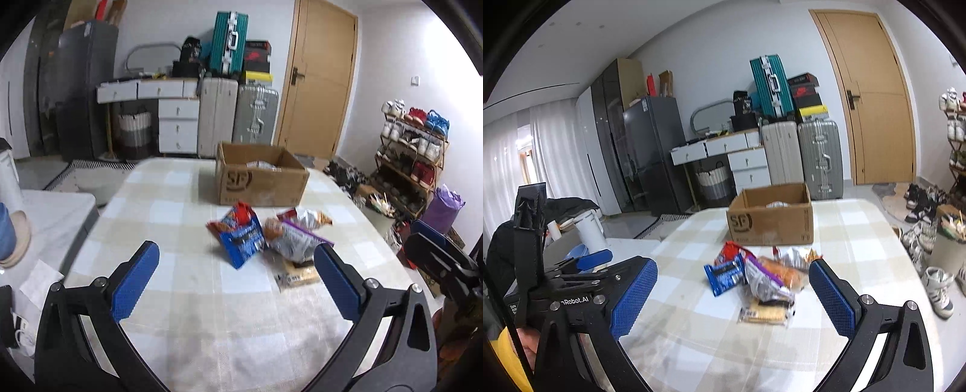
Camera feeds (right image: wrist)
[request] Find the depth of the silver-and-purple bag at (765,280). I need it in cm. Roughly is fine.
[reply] I'd estimate 27 cm.
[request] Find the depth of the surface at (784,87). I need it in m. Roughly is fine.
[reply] About 1.26 m.
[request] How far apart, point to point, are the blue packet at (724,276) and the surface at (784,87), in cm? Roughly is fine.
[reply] It's about 152 cm.
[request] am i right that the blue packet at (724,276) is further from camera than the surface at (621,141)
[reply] no
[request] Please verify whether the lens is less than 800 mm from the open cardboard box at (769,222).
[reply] yes
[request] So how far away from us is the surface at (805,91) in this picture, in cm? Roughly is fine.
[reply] It's about 128 cm away.
